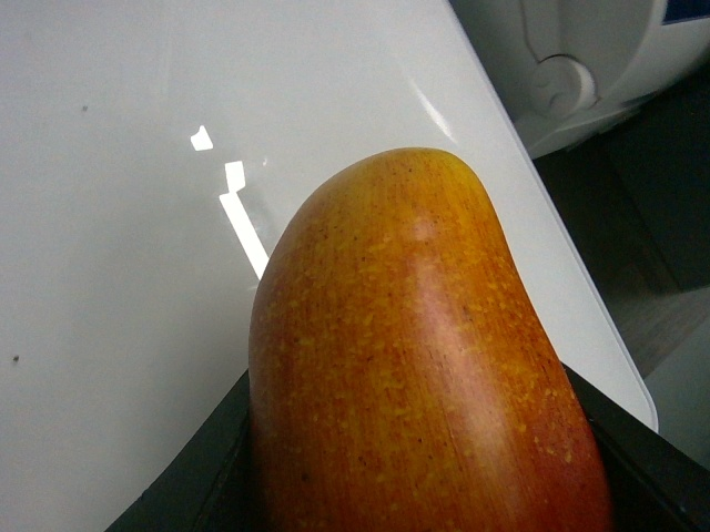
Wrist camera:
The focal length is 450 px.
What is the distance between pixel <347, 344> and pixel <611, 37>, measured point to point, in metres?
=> 0.23 metres
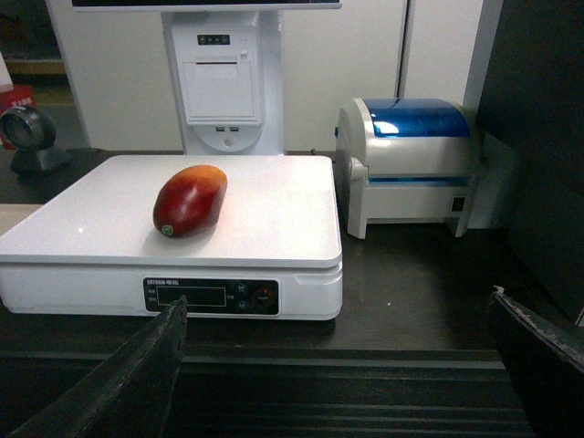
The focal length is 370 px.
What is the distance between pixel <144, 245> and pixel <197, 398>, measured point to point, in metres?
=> 0.17 metres
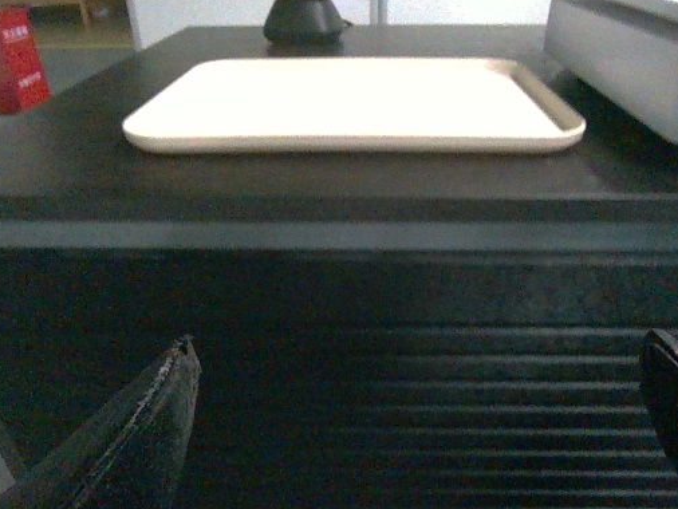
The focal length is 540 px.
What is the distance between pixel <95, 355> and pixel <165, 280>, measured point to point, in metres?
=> 0.08 metres
